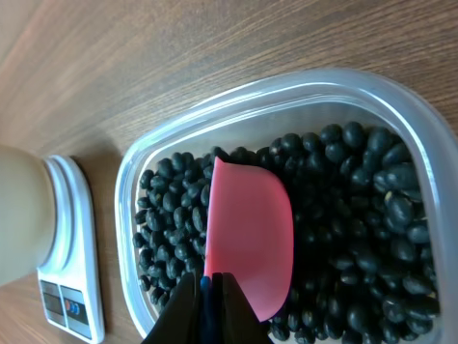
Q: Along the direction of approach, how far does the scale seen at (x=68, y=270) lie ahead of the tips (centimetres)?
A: 20.5 cm
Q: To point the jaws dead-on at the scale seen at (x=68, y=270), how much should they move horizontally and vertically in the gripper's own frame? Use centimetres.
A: left by 16.3 cm and down by 17.7 cm
